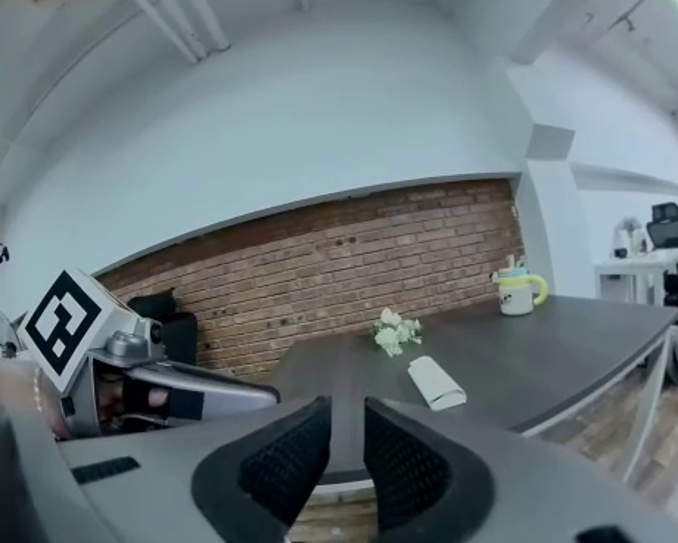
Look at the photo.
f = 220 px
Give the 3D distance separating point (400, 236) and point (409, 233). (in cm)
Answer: 5.2 cm.
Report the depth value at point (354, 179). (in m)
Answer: 1.053 m.
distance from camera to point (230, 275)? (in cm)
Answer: 118.0 cm.
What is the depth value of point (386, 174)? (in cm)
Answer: 105.0 cm.
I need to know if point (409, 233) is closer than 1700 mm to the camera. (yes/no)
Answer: Yes.
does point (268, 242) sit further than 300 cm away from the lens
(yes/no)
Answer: No.
